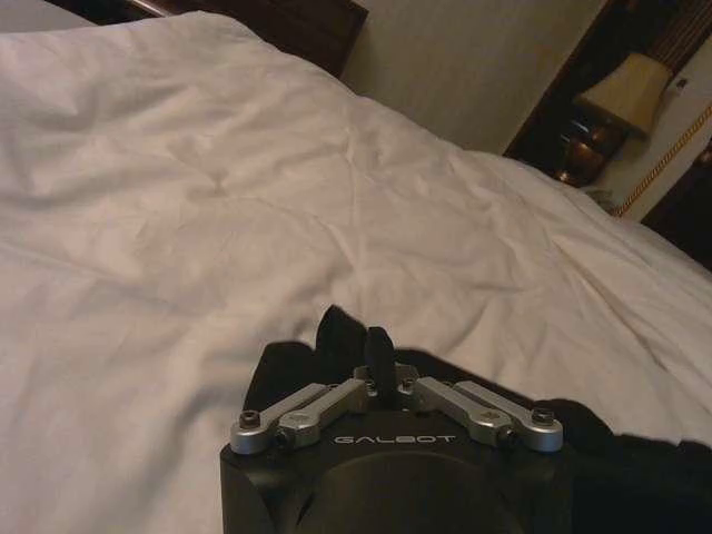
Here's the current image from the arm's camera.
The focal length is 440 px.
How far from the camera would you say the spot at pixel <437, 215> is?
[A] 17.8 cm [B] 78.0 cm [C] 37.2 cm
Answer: [B] 78.0 cm
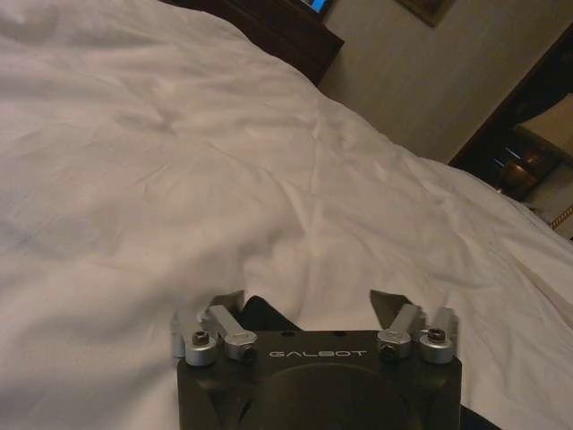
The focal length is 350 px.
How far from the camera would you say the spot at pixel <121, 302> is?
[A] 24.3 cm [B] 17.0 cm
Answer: [B] 17.0 cm
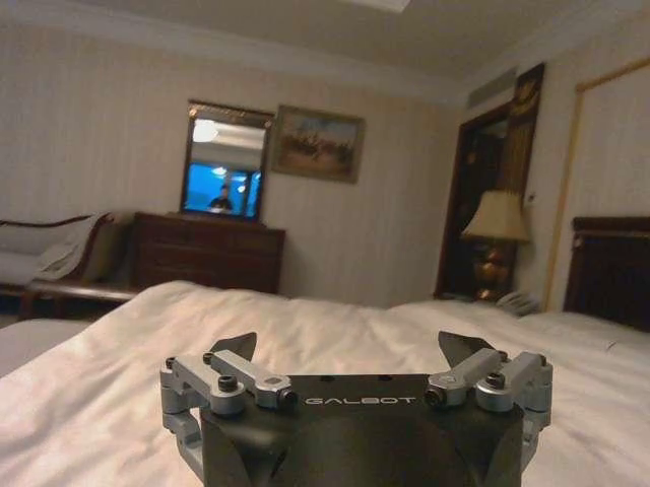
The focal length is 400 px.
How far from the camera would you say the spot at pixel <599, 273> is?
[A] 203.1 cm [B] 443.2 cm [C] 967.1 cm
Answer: [A] 203.1 cm
